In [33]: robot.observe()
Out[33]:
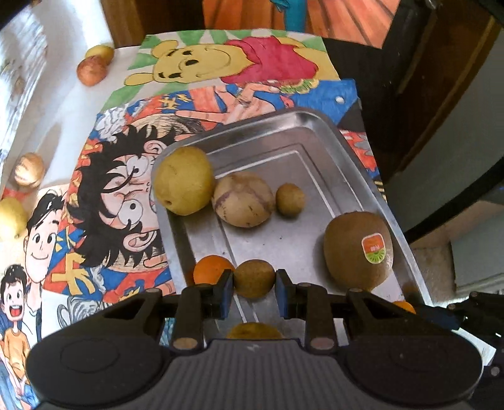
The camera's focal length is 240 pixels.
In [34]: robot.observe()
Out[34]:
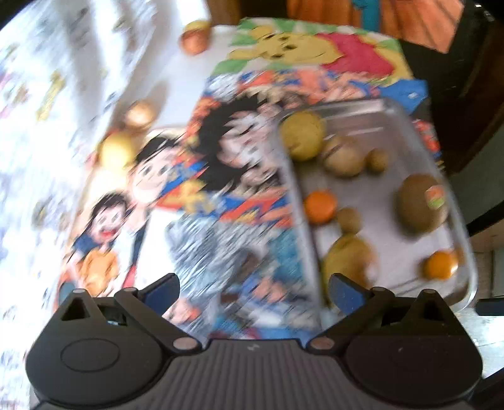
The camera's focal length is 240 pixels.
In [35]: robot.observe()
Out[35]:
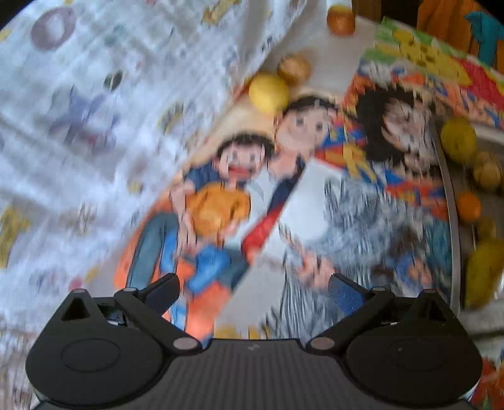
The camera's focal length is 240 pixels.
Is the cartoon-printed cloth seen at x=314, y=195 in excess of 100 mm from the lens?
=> yes
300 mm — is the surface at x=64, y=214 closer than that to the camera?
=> yes
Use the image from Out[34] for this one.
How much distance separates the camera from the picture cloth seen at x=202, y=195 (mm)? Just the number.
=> 277
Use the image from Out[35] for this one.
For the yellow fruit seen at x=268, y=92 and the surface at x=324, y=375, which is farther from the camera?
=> yellow fruit seen at x=268, y=92
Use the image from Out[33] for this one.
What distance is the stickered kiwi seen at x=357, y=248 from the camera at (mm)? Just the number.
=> 151
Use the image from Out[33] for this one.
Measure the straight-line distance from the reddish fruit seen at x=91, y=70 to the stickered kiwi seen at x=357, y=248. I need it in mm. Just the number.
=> 486
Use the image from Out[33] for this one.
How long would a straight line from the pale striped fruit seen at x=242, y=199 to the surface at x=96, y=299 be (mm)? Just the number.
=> 166
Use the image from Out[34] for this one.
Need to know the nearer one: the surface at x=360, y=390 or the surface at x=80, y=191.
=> surface at x=360, y=390
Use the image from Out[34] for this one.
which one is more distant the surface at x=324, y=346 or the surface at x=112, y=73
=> surface at x=112, y=73
